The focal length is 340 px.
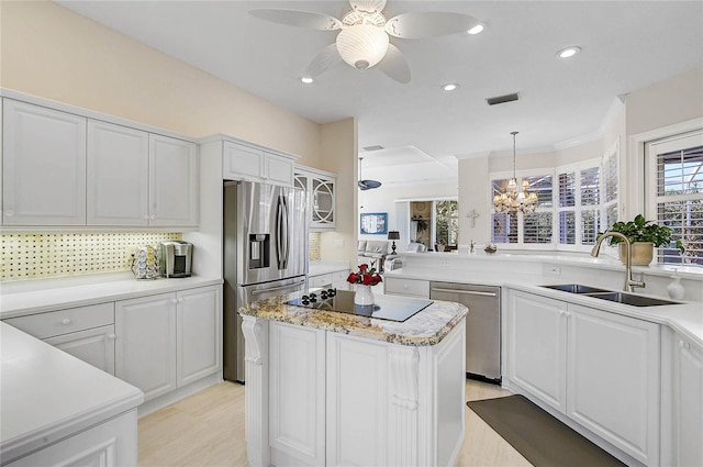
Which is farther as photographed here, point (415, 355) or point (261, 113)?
point (261, 113)

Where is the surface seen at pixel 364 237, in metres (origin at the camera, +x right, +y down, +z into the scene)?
(0.43, 0.15, 11.68)

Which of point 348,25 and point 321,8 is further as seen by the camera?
point 321,8

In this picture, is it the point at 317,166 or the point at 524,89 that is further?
the point at 317,166

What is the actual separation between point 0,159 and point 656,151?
532 cm

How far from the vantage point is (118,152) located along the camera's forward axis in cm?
252

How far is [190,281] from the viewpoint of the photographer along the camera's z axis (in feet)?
9.27

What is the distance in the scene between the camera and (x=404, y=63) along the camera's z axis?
2195 millimetres

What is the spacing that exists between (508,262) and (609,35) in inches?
78.5

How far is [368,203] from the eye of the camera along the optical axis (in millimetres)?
11656

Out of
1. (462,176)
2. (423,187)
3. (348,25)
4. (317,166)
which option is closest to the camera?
(348,25)

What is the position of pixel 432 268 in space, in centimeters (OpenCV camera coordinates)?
(90, 39, 377)

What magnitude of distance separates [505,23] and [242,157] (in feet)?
7.99

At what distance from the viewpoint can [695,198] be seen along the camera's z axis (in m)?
3.04

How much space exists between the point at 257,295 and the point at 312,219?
1.50 metres

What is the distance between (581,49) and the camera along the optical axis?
9.37ft

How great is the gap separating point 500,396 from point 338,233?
2738 mm

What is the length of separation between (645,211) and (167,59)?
4.86 meters

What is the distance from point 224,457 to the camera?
2.01 meters

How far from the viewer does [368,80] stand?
3.48 metres

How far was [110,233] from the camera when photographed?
268 centimetres

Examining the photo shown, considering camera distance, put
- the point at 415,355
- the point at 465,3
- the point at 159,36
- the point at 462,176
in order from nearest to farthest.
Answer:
the point at 415,355
the point at 465,3
the point at 159,36
the point at 462,176

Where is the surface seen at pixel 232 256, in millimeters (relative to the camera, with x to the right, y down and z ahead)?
(-1050, 203, 2992)
